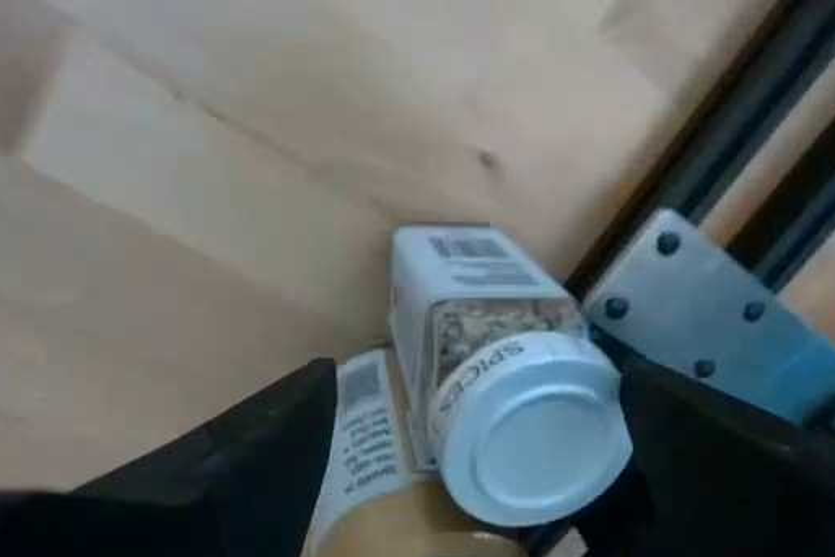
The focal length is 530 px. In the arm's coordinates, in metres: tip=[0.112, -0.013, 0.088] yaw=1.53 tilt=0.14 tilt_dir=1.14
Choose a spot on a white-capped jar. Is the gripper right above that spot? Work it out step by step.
White-capped jar: pixel (511, 377)
Where the gripper would land: (484, 368)
Gap right in the image: about 0.005 m
Gap up in the image: about -0.002 m
Image right, in the arm's axes = (cos(yaw), sin(yaw)) = (cos(1.53), sin(1.53)) = (0.041, 0.999)
Image up, in the arm's axes = (-sin(yaw), cos(yaw)) = (-0.999, 0.041)
Move = gap right * image right + gap up * image up = 0.005 * (0.041, 0.999) + (-0.002) * (-0.999, 0.041) = (0.002, 0.005) m
Target = tip + move = (0.112, -0.013) + (0.002, 0.005) = (0.114, -0.008) m
Distance to move = sqrt(0.002^2 + 0.005^2) = 0.005 m
Lined up (within 0.02 m)? 0.005 < 0.02, so yes
